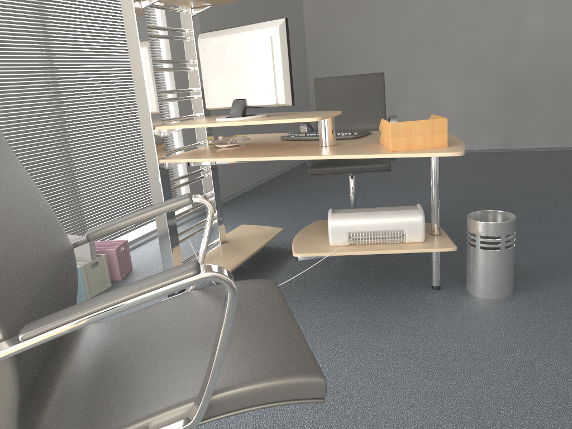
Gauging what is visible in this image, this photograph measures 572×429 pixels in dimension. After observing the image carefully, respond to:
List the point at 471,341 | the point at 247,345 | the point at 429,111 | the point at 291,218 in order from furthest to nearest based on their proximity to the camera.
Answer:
the point at 429,111, the point at 291,218, the point at 471,341, the point at 247,345

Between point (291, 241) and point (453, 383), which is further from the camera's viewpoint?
point (291, 241)

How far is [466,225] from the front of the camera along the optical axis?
3.34m

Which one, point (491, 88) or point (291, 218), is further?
point (491, 88)

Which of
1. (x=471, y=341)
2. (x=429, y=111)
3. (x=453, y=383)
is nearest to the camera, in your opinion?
(x=453, y=383)

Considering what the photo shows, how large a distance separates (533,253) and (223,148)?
1804mm

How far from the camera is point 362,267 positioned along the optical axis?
278 centimetres

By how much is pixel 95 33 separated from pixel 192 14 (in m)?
0.97

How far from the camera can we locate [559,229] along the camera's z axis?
3.12 m

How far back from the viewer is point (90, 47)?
3206 millimetres

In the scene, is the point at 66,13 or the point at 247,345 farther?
the point at 66,13

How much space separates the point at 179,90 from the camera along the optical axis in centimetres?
259

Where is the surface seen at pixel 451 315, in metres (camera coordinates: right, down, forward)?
(0.72, 0.44, 2.16)

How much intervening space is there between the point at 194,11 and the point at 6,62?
1.05m

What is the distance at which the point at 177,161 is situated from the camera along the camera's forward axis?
2346 millimetres

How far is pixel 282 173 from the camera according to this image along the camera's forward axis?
585 centimetres

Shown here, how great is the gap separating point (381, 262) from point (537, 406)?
134 centimetres

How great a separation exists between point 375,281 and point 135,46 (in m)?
1.64

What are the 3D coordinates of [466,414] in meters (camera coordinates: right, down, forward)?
(0.56, 0.62, 1.53)

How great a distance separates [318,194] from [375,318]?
2539mm

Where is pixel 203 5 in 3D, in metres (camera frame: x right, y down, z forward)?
(-0.43, -1.08, 2.56)

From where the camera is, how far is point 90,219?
3240 millimetres

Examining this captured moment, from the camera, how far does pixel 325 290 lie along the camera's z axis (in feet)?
8.27
